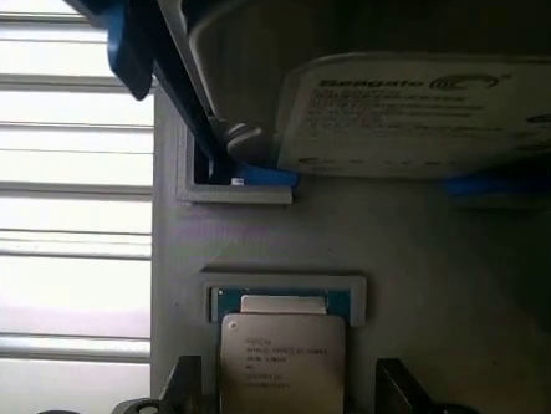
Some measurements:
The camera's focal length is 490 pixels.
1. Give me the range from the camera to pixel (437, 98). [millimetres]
71
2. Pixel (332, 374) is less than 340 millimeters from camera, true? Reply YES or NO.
YES.
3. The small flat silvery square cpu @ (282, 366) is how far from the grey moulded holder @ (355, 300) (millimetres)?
33
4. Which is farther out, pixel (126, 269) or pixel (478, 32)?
pixel (126, 269)
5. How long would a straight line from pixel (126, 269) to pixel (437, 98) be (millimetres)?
140
